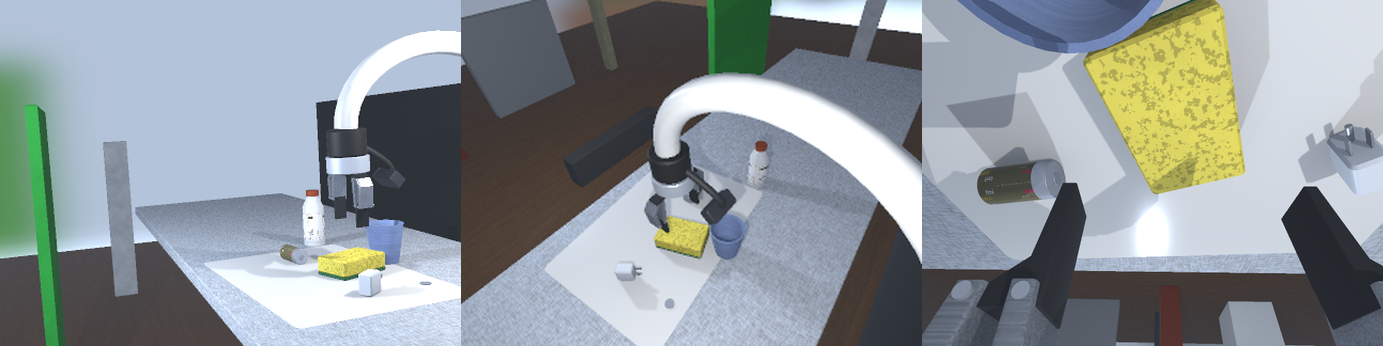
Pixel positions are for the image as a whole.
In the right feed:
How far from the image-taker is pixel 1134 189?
24.0 centimetres

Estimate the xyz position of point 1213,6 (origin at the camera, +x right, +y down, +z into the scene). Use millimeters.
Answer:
(27, -74, 108)

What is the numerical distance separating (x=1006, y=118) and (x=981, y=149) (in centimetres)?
4.5

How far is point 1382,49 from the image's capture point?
0.488ft

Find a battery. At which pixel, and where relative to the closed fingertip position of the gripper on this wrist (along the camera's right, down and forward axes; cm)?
[1020, 182], offset (-12.0, -0.5, 9.1)

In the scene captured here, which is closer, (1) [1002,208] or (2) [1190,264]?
(1) [1002,208]

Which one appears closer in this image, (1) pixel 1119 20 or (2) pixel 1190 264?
(1) pixel 1119 20

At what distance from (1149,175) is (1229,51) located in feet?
0.316

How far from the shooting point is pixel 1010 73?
6.41 inches

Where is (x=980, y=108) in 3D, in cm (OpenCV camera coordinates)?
(-12.9, -4.8, 18.2)

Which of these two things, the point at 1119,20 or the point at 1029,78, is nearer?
the point at 1119,20

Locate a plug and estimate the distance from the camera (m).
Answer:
(1358, 159), 0.168 m

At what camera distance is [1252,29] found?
142mm

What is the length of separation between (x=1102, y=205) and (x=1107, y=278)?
85.79 inches

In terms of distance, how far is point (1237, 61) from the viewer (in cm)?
15.5

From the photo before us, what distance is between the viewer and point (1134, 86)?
0.132 m

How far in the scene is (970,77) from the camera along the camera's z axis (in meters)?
0.165

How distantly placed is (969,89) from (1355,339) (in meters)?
0.240

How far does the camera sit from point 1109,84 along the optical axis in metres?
0.131

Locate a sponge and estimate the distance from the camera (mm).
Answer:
[1174, 97], 136 mm
